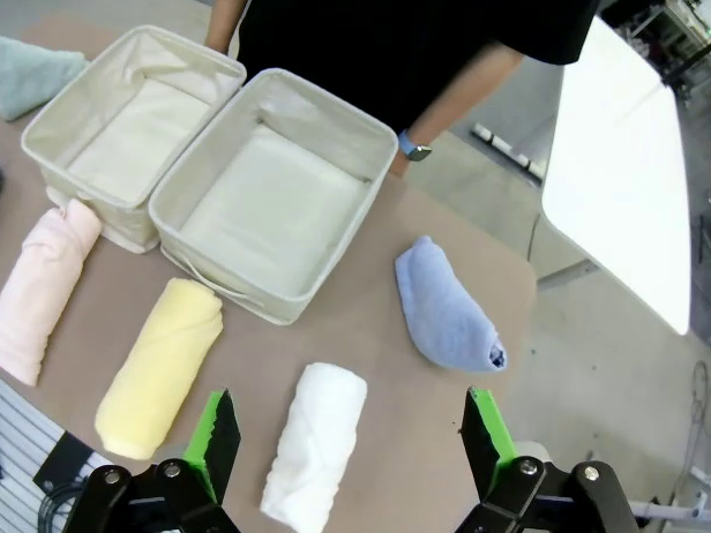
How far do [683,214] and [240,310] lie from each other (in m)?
1.335

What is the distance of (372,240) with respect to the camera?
0.645 m

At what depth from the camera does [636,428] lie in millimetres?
1863

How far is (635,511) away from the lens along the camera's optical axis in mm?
1286

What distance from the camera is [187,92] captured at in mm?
619

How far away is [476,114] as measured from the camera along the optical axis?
2.072m

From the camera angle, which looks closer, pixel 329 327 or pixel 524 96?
pixel 329 327

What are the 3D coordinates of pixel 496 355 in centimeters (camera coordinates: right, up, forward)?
(16.0, -10.1, 44.8)

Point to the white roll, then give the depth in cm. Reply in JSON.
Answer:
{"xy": [316, 443], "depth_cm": 46.1}

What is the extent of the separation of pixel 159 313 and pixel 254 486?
257 millimetres

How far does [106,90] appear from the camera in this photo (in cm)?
52.6

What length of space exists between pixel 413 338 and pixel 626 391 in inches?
79.12

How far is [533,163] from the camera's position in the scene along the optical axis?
2.006m

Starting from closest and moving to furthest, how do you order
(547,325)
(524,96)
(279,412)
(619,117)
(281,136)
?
(279,412)
(281,136)
(619,117)
(547,325)
(524,96)

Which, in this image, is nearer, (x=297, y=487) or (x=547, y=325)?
(x=297, y=487)

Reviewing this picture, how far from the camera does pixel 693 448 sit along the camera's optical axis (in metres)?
2.009

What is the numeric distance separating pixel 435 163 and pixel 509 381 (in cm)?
142.0

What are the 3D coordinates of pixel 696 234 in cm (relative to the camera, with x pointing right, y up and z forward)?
(284.0, 28.0, 265.7)
